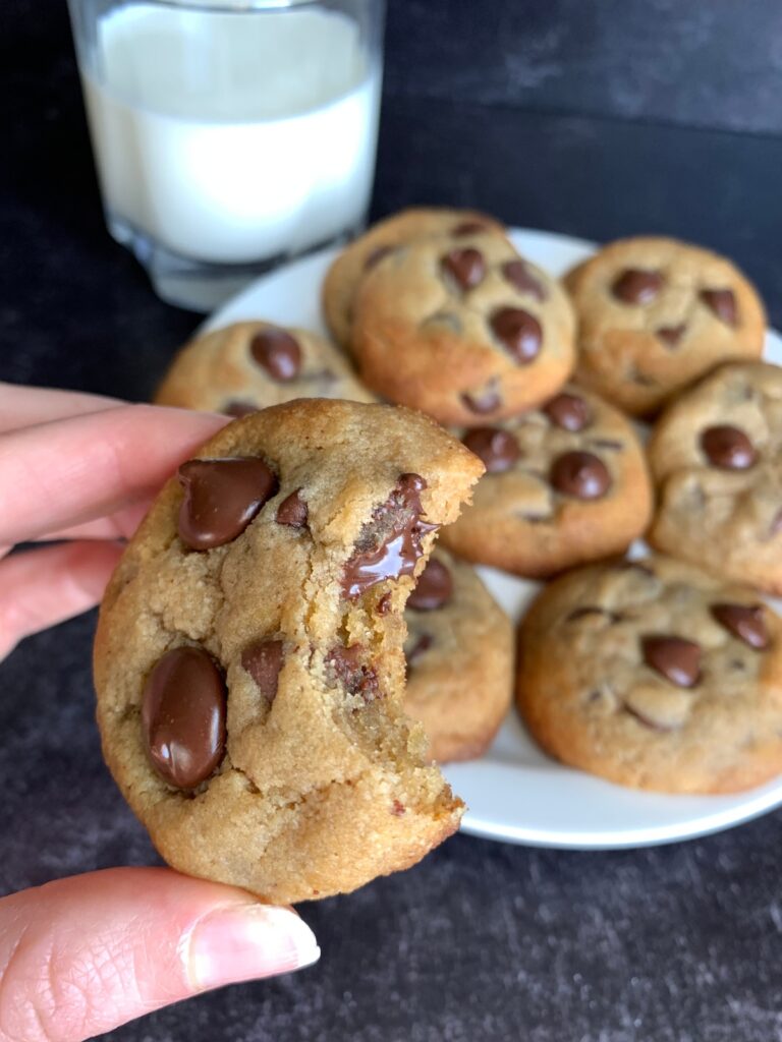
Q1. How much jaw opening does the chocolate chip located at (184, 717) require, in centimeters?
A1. 1.0 centimeters

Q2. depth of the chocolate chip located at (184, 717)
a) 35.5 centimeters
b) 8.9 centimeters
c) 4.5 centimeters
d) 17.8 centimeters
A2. d)

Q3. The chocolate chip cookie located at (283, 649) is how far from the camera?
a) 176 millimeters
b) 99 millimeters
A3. a)

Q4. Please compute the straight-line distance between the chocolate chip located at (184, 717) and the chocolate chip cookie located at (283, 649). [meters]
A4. 0.014 meters

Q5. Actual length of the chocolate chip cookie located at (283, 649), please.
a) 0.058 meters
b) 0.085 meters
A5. a)

